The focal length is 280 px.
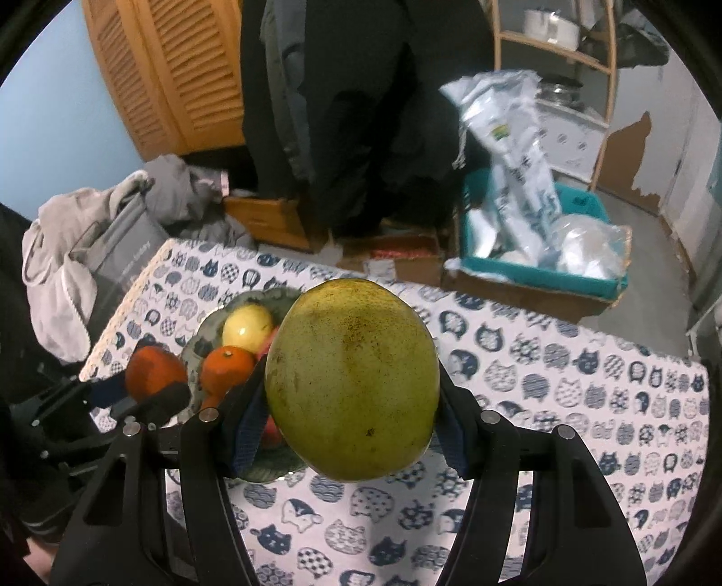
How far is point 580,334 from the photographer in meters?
0.27

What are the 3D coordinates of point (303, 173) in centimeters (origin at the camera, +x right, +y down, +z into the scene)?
(-9.6, -25.3, 55.1)

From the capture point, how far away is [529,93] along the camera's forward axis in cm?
32.9

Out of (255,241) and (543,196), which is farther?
(255,241)

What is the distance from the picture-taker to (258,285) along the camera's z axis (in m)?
0.41

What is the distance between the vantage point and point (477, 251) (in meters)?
0.46

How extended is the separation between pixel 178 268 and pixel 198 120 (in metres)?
0.49

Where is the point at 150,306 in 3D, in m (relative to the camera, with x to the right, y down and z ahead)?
(-0.383, 0.028, 0.440)

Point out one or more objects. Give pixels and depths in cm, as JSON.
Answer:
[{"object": "plate", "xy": [208, 325], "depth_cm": 35.1}, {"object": "yellow-green mango", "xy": [352, 379], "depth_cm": 7.4}]

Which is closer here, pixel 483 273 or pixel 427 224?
pixel 483 273

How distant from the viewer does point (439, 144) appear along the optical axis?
1.441 ft

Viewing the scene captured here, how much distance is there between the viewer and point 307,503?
230 millimetres

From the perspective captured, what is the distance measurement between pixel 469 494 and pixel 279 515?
20.3cm

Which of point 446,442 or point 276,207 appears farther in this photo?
point 276,207

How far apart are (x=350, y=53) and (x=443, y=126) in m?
0.20

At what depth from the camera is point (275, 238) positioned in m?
0.93

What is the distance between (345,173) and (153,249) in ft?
1.55

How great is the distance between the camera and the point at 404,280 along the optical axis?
686 mm
